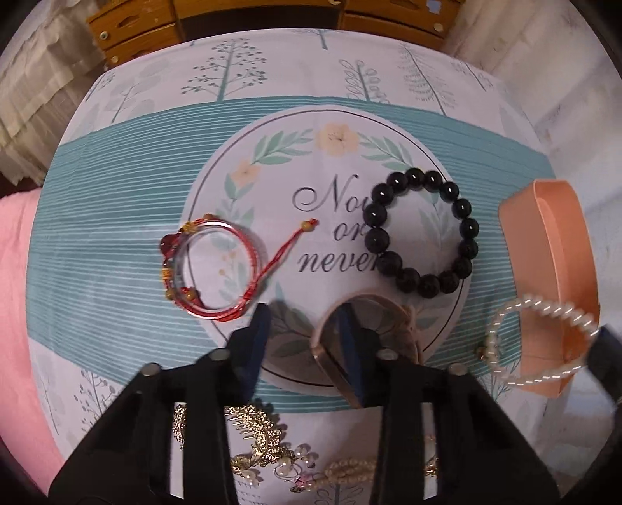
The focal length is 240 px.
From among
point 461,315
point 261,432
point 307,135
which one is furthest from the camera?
point 307,135

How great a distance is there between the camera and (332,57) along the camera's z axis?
19.2 cm

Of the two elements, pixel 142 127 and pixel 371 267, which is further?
pixel 142 127

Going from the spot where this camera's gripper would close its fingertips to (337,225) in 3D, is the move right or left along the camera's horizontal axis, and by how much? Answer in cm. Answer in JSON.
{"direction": "right", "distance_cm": 2.0}

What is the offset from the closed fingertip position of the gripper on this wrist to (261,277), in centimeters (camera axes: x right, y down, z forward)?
(-2.5, -1.5, 0.6)

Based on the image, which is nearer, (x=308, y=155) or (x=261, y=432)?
(x=261, y=432)

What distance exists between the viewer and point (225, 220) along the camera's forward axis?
144 mm

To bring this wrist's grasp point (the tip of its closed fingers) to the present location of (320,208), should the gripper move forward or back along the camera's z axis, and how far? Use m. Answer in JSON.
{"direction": "forward", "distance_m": 0.018}

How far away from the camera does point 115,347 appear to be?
11.8 cm

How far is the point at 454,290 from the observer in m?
0.133

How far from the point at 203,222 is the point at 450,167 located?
0.630 ft

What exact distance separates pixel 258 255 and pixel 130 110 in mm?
213

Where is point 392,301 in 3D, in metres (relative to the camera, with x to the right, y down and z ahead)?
(0.052, 0.034, 0.133)

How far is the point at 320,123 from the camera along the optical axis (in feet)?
0.545

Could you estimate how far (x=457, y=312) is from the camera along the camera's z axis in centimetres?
13.6

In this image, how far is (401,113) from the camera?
0.175m

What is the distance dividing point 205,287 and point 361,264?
0.096m

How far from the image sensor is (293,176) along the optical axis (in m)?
0.154

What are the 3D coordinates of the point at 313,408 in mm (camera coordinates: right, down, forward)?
(5, 99, 119)

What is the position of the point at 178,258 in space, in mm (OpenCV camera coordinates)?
(-80, 9, 137)

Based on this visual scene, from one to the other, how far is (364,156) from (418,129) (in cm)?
6.6

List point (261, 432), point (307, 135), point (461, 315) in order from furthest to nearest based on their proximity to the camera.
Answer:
point (307, 135) > point (461, 315) > point (261, 432)

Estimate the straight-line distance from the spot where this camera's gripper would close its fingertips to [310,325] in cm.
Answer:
1.2

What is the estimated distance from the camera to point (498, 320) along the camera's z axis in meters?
0.134

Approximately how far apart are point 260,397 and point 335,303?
73 millimetres

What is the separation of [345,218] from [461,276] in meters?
0.089

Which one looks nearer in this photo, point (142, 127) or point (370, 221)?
point (370, 221)
